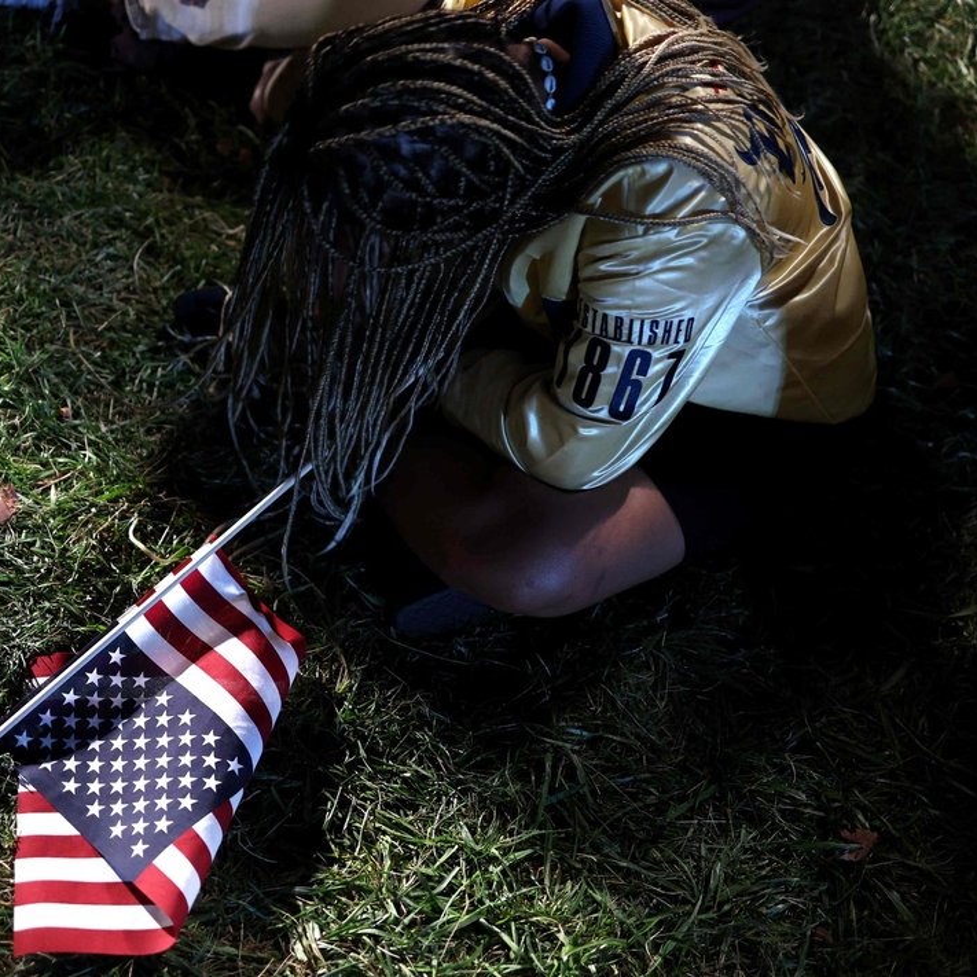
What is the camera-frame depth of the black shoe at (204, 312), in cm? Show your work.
Opposite edges: (172, 309), (224, 309)
Physical size parallel to the image plane: about 12.7 cm
Size in the image = 224 - 172 = 52 px
Focal length: about 1140 px
Depth = focal length * physical size / size in the image = 1140 * 12.7 / 52 = 278.4 cm
